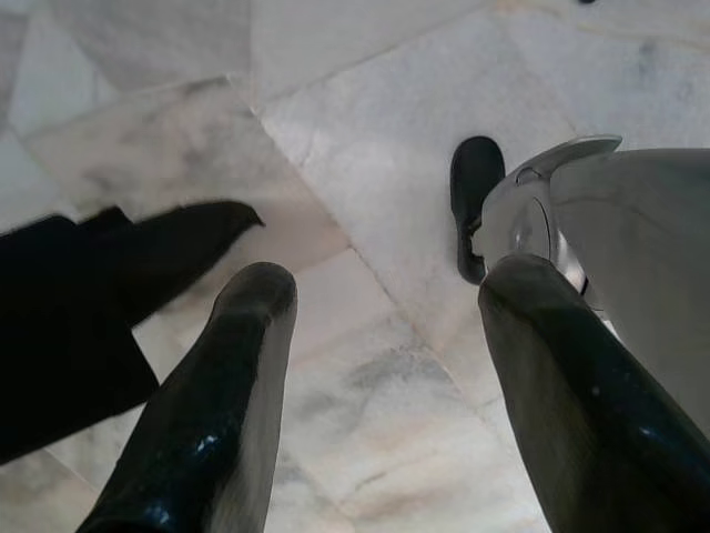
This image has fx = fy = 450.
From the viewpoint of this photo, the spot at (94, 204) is 0.627 meters away.
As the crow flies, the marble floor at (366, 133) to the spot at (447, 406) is 0.387 meters.
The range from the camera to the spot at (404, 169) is 0.580 meters.
